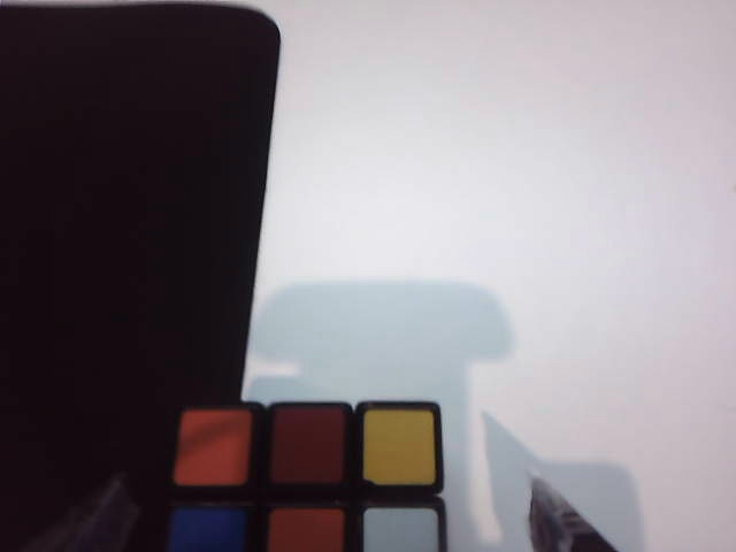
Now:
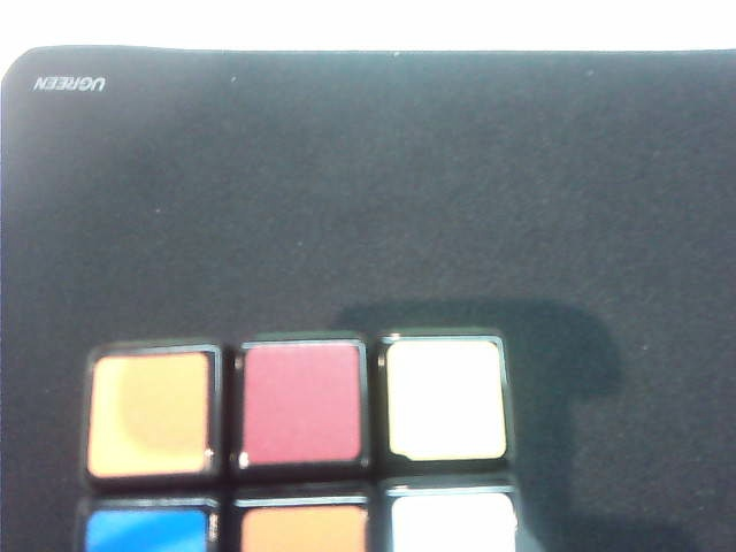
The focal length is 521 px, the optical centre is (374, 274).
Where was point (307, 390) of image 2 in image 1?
moved
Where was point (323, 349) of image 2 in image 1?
moved
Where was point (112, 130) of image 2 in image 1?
out of view
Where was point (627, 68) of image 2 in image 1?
[26, 18]
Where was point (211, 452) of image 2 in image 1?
moved
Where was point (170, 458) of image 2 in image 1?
moved
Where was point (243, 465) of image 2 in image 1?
moved
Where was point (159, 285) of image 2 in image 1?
out of view
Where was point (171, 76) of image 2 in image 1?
out of view
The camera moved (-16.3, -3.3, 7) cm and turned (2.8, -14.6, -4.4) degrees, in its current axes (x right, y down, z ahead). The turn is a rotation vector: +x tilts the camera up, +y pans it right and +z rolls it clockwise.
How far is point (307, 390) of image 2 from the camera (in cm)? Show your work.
Match in image 1: it moved, so can't triangulate
Estimated depth ≈ 7.7 cm
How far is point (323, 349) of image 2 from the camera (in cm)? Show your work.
Match in image 1: it moved, so can't triangulate
Estimated depth ≈ 7.8 cm
